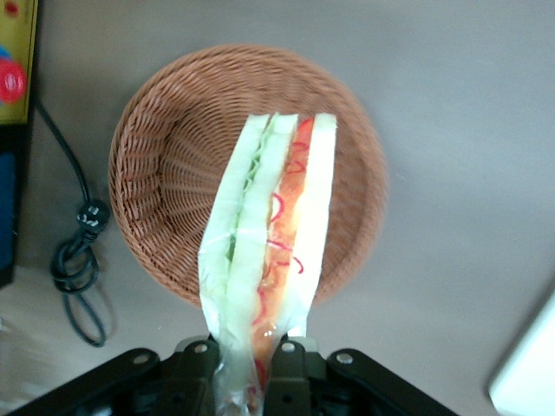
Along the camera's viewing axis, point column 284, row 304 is 129 mm out.
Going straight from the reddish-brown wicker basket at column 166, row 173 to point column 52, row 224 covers 184 mm.
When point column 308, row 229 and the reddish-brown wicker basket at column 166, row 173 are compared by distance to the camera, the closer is point column 308, row 229.
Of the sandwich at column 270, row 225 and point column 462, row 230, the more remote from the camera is point column 462, row 230.
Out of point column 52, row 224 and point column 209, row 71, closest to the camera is point column 209, row 71.
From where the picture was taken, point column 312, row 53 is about 358 mm away.
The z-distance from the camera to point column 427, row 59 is 351 mm.
